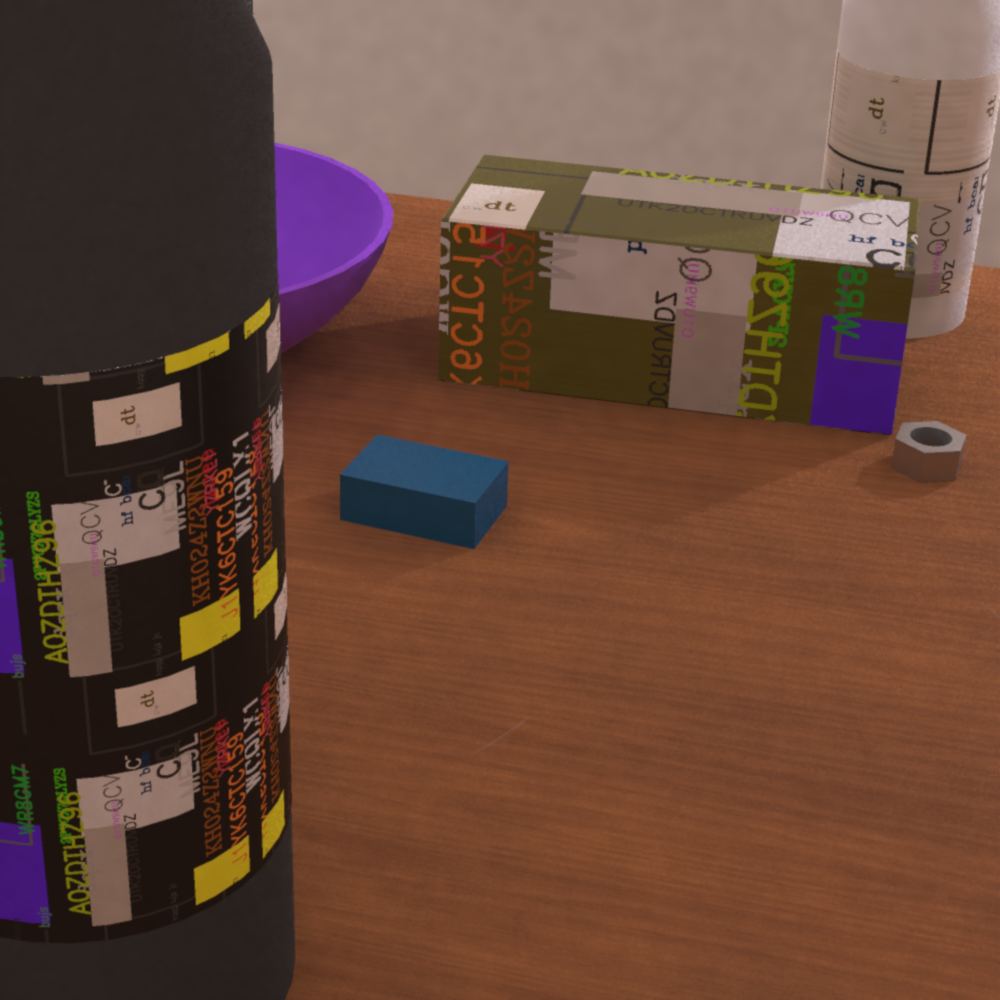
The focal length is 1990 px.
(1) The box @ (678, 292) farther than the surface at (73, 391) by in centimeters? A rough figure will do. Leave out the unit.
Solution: 31
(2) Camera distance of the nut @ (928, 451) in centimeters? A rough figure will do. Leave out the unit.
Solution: 58
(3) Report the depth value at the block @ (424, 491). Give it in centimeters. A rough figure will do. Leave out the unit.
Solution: 55
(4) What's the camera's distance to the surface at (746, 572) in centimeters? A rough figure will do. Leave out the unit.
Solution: 54
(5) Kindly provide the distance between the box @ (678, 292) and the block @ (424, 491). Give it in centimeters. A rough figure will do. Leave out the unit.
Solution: 11
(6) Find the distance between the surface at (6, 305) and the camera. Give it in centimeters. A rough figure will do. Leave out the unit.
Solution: 29
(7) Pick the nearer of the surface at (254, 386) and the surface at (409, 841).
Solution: surface at (254, 386)
